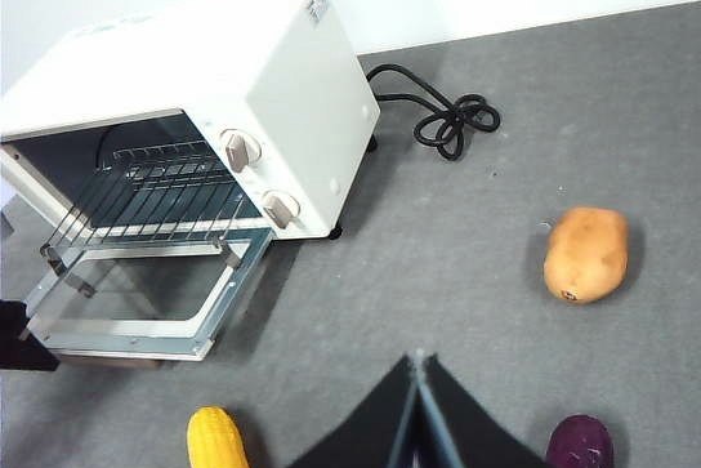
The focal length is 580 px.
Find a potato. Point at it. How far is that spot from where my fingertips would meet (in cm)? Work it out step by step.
Where the fingertips would meet: pixel (422, 368), depth ≈ 13.4 cm
Potato: pixel (585, 264), depth ≈ 45.3 cm
Forward = object depth - fingertip depth = 45.3 - 13.4 = 31.9 cm
Right of the fingertips ≈ 12.7 cm
Down from the fingertips ≈ -1.9 cm
Distance = √(forward² + right² + down²) = √(31.9² + 12.7² + (-1.9)²) = 34.4 cm
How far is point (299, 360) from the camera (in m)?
0.549
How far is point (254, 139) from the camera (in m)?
0.513
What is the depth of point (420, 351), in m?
0.511
